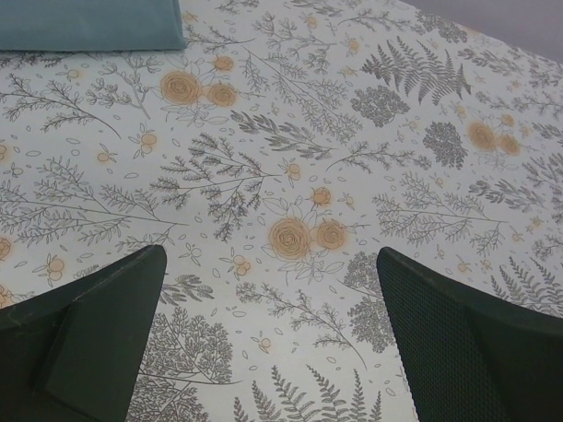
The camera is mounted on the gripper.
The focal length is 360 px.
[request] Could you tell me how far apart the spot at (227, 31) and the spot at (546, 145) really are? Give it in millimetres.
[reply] 427 millimetres
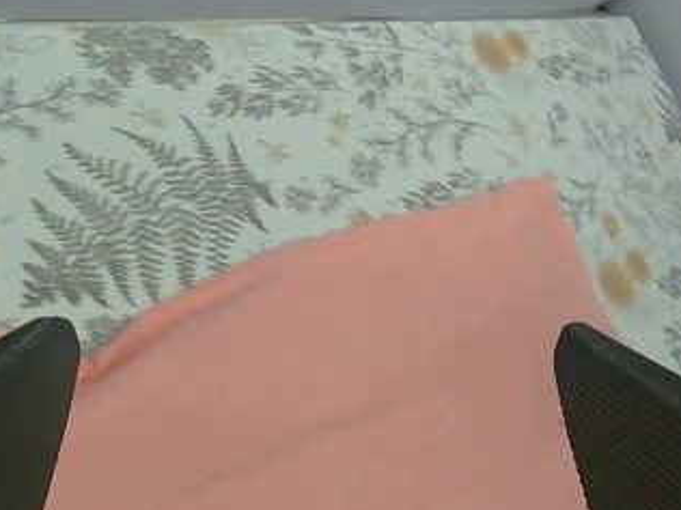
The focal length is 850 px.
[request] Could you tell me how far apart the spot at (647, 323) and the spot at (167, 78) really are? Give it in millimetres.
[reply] 394 millimetres
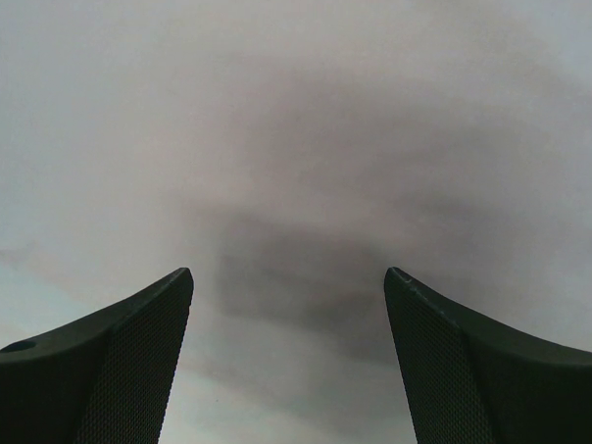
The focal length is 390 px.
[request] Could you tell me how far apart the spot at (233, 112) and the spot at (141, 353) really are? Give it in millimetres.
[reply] 104 millimetres
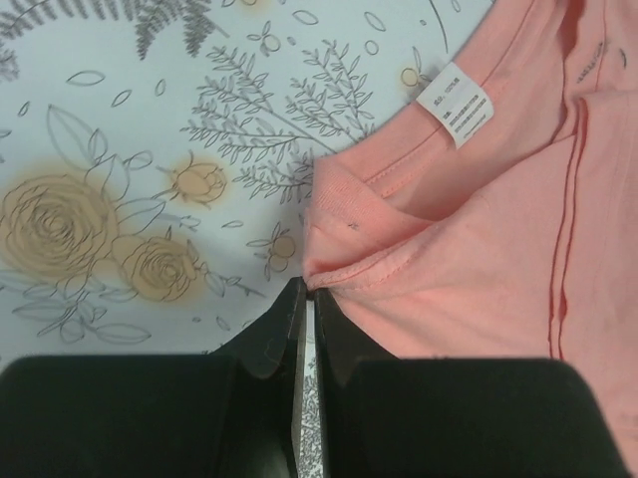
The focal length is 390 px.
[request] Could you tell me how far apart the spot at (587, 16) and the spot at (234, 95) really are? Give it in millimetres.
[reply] 188 millimetres
